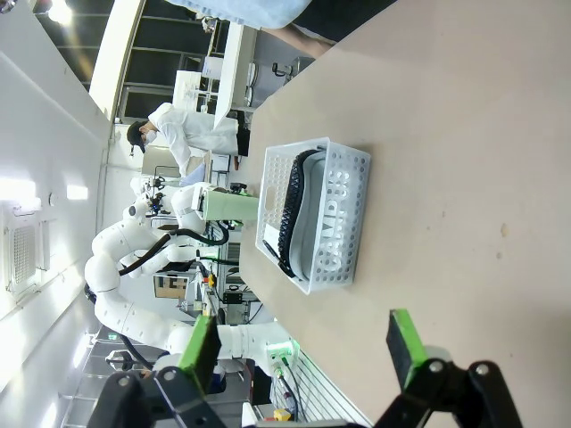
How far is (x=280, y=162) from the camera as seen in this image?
26.24 inches

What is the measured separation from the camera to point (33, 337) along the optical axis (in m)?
2.222

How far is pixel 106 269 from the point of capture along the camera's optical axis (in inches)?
34.87

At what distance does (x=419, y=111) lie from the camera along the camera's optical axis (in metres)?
0.344

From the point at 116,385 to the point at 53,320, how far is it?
3751 mm

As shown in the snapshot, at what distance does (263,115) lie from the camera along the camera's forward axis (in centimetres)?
97.3

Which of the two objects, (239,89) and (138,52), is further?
(138,52)

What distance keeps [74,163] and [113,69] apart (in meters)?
2.077

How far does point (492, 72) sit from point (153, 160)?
493.1 centimetres

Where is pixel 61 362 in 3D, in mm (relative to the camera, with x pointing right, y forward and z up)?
(-2560, 2801, -1606)

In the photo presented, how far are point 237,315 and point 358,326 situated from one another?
6.855 ft

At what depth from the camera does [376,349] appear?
0.393m

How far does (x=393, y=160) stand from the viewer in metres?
0.392

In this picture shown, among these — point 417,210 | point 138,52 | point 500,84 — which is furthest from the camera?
point 138,52

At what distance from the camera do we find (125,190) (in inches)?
188.04

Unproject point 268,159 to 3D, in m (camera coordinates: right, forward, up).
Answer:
(-0.037, 0.659, 0.129)

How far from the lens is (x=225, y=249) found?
2.279 meters

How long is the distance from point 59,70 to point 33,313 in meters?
2.465

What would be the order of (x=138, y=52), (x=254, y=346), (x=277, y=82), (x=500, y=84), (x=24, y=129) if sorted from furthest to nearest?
1. (x=138, y=52)
2. (x=277, y=82)
3. (x=24, y=129)
4. (x=254, y=346)
5. (x=500, y=84)

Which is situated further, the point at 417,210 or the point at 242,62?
the point at 242,62

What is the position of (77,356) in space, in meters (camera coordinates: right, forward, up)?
(-2.694, 3.309, -1.739)

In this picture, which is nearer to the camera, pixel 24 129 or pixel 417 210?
pixel 417 210

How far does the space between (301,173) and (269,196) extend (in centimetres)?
23.5
